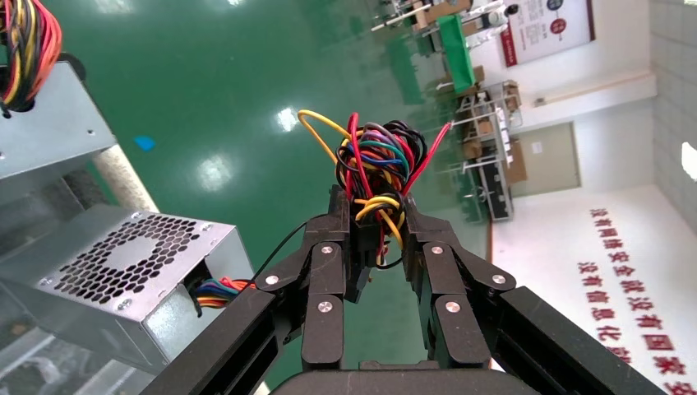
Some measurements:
distance camera point (556, 261)
A rough figure will do. Say it as you would aloud.
Six hundred fifty-eight centimetres.
Which is at less depth: point (653, 326) or point (399, 73)?
Point (399, 73).
At what distance from the camera does point (570, 303) appear? A rough figure will do. Say it as you would aloud.
Five hundred ninety-three centimetres.
Point (661, 334) — depth? A rough figure will do. Say it as you would aloud.
Five hundred thirteen centimetres.
